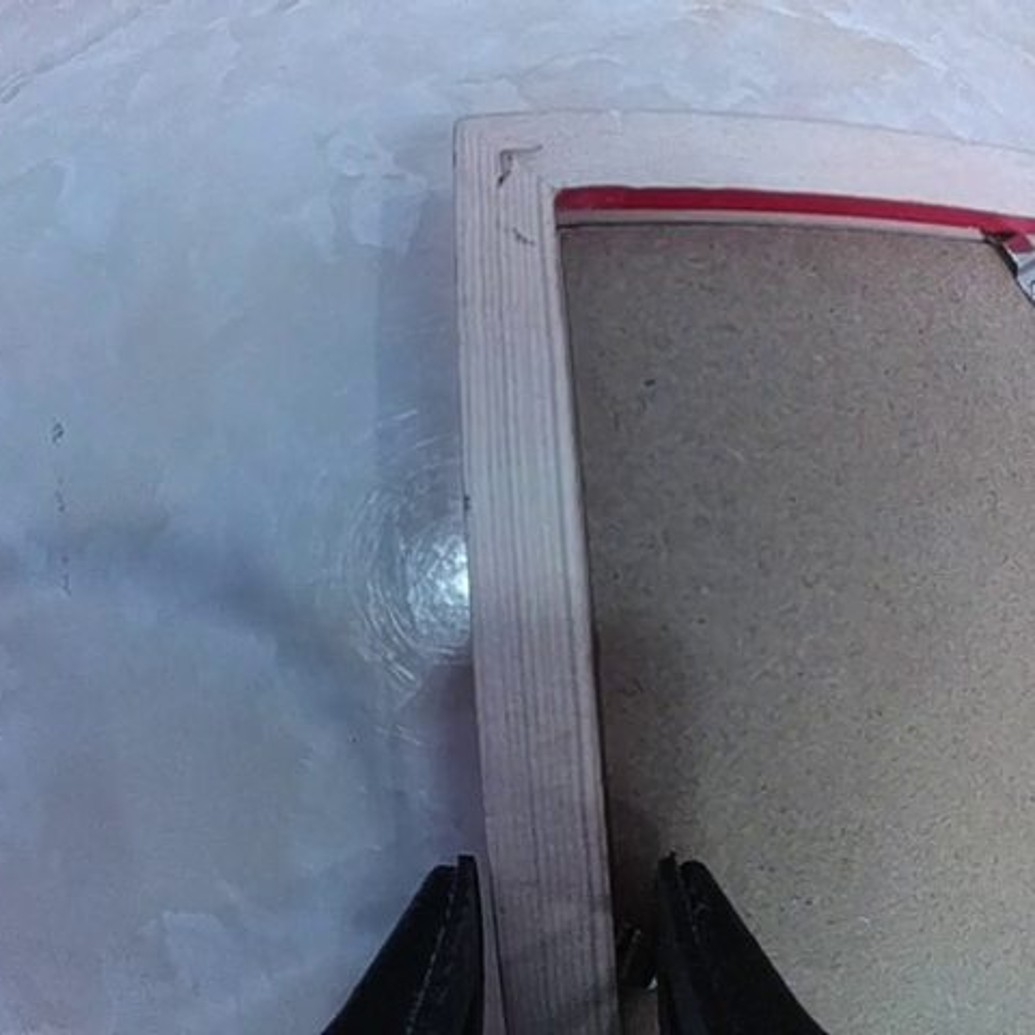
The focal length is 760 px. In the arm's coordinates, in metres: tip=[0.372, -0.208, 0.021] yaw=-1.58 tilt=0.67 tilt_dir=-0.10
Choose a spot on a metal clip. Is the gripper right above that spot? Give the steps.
Metal clip: at (1020, 257)
Where the gripper would land: (565, 895)
Error right in the image ≈ 0.088 m
Error up in the image ≈ 0.101 m
Image right, in the arm's axes = (cos(yaw), sin(yaw)) = (cos(-1.58), sin(-1.58)) = (-0.009, -1.000)
Image up, in the arm's axes = (-sin(yaw), cos(yaw)) = (1.000, -0.009)
Move = error right · image right + error up · image up = 0.088 · (-0.009, -1.000) + 0.101 · (1.000, -0.009) = (0.100, -0.089) m
Target = tip + move = (0.372, -0.208) + (0.100, -0.089) = (0.472, -0.297) m
Distance to move = √(0.100² + (-0.089)²) = 0.134 m
Lined up (within 0.02 m)? 0.134 ≥ 0.02, so no
